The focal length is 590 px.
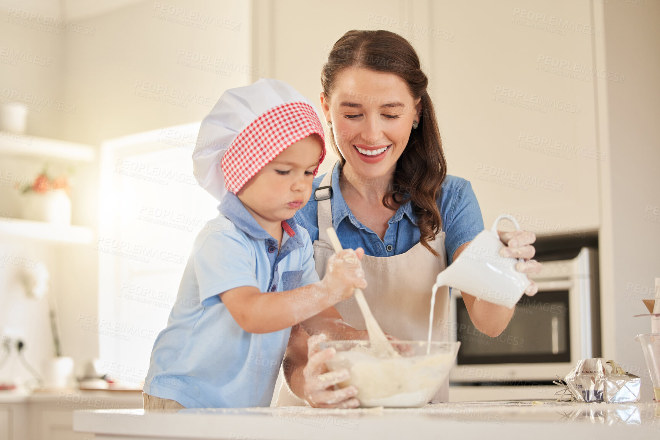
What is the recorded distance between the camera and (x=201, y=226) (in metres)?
3.21

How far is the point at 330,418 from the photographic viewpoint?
62 cm

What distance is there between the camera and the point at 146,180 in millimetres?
3268

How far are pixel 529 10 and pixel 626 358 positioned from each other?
125 centimetres

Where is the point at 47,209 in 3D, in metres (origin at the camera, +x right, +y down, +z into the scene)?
(-1.52, -0.06, 3.16)

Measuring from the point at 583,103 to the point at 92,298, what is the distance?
271 centimetres

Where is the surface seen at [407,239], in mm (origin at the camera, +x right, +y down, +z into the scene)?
(175, 45, 1326)

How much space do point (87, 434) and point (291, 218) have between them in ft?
1.65

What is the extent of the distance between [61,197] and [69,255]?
0.39 m

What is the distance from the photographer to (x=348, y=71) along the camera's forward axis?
1263 millimetres

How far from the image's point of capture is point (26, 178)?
319cm

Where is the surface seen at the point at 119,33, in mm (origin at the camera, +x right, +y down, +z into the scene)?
(-1223, -1085, 3404)

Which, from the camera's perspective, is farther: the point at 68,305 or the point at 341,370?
the point at 68,305

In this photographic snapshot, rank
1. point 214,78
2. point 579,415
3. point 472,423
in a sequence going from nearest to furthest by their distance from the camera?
point 472,423 < point 579,415 < point 214,78

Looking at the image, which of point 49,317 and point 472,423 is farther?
point 49,317

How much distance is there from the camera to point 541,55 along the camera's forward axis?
2.10m

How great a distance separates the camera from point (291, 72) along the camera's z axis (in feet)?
8.50

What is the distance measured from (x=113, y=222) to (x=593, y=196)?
2539mm

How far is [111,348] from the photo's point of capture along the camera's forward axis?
3.29m

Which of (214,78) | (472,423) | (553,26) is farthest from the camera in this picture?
(214,78)

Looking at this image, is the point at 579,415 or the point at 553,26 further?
the point at 553,26

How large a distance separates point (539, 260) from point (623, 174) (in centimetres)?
42

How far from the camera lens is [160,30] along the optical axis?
327cm
